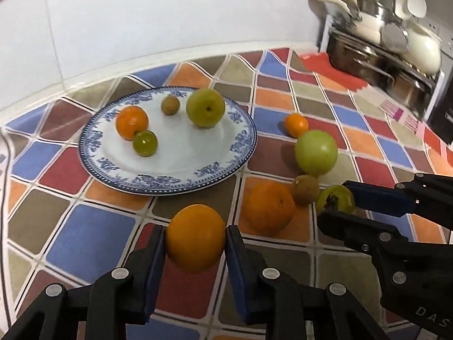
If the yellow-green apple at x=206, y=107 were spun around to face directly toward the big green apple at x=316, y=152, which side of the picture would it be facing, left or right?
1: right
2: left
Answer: 1
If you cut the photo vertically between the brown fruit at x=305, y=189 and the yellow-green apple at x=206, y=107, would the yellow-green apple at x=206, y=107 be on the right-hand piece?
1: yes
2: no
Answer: 2
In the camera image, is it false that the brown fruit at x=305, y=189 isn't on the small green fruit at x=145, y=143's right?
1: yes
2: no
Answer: 1
